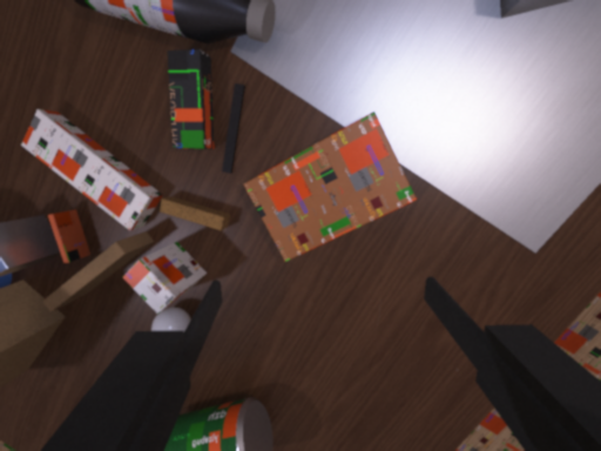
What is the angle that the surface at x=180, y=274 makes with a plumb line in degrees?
0 degrees
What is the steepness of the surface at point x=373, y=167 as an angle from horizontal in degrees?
0 degrees
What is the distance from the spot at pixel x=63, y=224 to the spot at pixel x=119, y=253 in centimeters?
8.9 centimetres
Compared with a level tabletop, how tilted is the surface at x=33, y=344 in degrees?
90 degrees
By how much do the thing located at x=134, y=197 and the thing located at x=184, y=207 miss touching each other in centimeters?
0.9 centimetres
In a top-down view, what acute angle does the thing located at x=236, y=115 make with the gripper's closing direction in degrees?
77 degrees
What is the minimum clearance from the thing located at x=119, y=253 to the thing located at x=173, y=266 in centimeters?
1.8 centimetres
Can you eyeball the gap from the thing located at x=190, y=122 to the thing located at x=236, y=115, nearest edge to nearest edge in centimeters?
1.2 centimetres
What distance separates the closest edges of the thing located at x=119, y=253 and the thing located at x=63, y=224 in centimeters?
1.8 centimetres
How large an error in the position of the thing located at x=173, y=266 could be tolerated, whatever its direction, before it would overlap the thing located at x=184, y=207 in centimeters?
3.2 centimetres
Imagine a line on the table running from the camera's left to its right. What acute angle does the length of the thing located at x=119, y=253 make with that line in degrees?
36 degrees
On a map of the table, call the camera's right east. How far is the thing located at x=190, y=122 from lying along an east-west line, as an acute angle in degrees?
89 degrees
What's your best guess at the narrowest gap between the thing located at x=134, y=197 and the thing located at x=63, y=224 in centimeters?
3.6 centimetres
